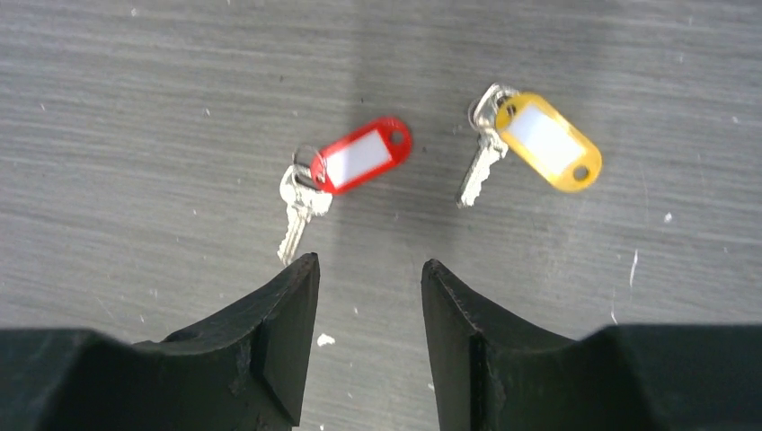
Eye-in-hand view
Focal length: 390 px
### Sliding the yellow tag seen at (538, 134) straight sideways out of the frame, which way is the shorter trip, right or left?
Right

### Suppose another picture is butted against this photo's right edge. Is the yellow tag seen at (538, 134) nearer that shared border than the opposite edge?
Yes

